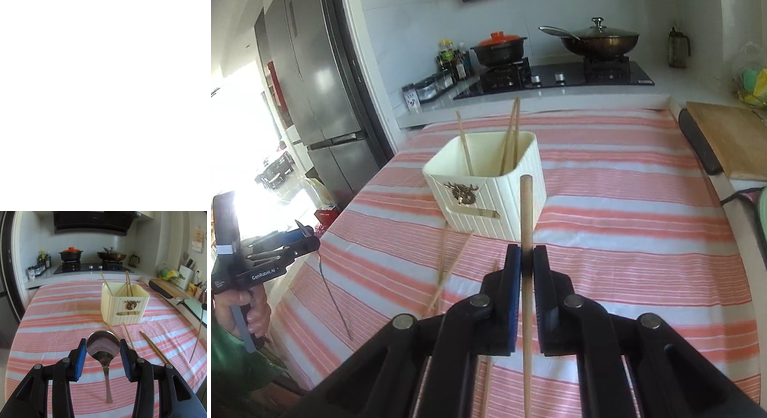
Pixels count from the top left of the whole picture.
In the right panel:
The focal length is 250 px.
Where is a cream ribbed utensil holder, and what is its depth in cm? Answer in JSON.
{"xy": [489, 192], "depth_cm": 32.6}
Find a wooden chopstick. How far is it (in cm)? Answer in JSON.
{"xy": [526, 205], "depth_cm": 12.9}
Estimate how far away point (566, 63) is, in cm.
111.4
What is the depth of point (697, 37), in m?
0.69
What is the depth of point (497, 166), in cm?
44.4
